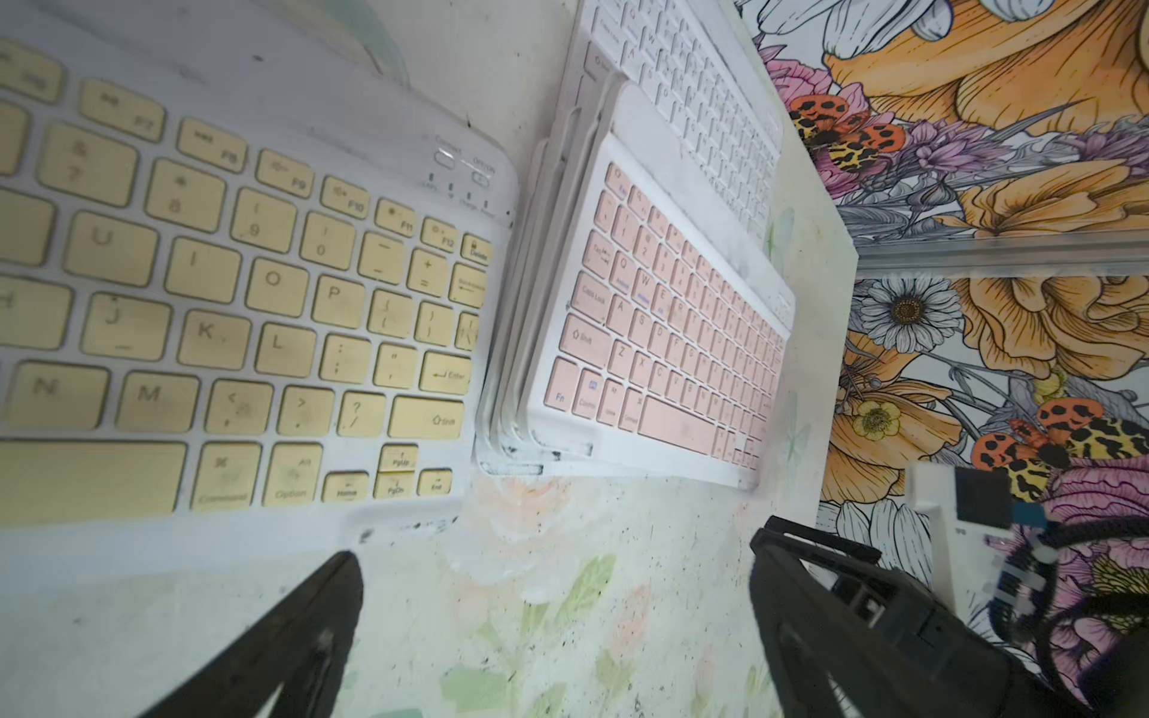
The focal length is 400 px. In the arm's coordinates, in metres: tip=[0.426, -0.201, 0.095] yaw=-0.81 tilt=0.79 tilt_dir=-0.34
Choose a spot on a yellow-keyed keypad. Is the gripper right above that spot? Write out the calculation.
Yellow-keyed keypad: at (249, 279)
Going straight down, the gripper lands at: (420, 464)
Gap right in the image ≈ -0.046 m
Gap up in the image ≈ 0.066 m
Image right, in the arm's axes = (cos(yaw), sin(yaw)) = (cos(-0.81), sin(-0.81)) = (0.689, -0.724)
Image up, in the arm's axes = (-sin(yaw), cos(yaw)) = (0.724, 0.689)
Move = gap right · image right + gap up · image up = -0.046 · (0.689, -0.724) + 0.066 · (0.724, 0.689) = (0.016, 0.079) m
Target = tip + move = (0.426, -0.201) + (0.016, 0.079) = (0.442, -0.122) m
Length of the move = √(0.016² + 0.079²) = 0.081 m
Lined up (within 0.02 m)? 0.081 ≥ 0.02, so no
